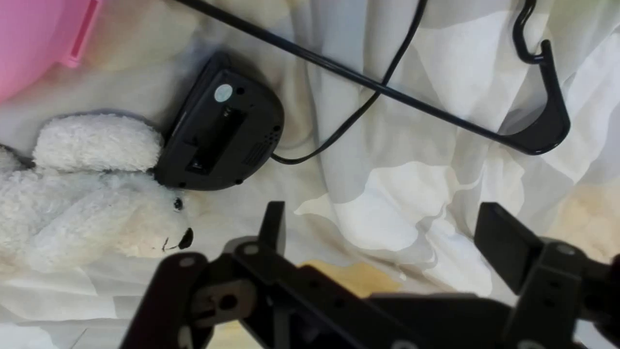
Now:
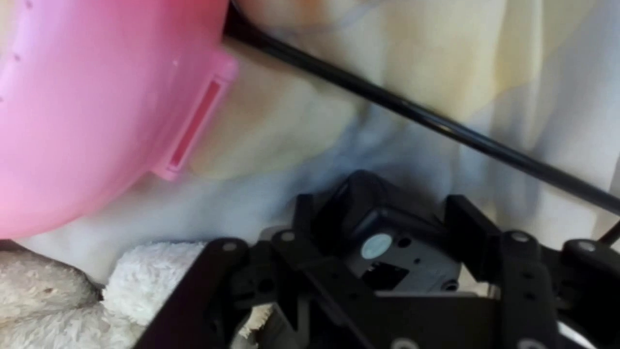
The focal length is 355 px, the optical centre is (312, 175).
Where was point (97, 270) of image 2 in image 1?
[24, 142]
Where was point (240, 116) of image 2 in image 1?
[118, 23]
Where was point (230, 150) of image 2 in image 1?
[115, 48]
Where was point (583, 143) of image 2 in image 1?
[342, 44]
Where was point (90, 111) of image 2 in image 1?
[12, 15]
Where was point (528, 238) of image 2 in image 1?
on the gripper
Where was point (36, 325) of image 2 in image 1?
out of view
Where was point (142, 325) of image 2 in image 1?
[69, 170]
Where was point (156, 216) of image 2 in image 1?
[66, 98]
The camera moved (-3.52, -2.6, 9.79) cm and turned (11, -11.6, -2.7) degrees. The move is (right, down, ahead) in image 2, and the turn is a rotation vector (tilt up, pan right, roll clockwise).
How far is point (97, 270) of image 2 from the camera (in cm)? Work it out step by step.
Same point in image 1: (24, 142)
Lens distortion: small
Corrected for the turn = (24, 142) rotated by (-11, 11.6, 2.7) degrees = (128, 200)
Shift in y = 200 - 270 = -70 px
Pixels from centre = 200 - 175 = 25 px
Depth = (focal length * move down - pixels from centre * move ahead) / shift = (355 * (-2.6) - 25 * 9.79) / (-70) = (-923 - 244.75) / (-70) = -1167.75 / (-70) = 16.7 cm
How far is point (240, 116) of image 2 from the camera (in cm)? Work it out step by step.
Same point in image 1: (118, 23)
Lens distortion: small
Corrected for the turn = (118, 23) rotated by (-11, 11.6, 2.7) degrees = (216, 101)
Shift in x = 216 - 240 = -24 px
Pixels from centre = 216 - 312 = -96 px
Depth = (focal length * move right - pixels from centre * move ahead) / shift = (355 * (-3.52) - (-96) * 9.79) / (-24) = (-1249.6 - (-939.84)) / (-24) = -309.76 / (-24) = 12.9 cm
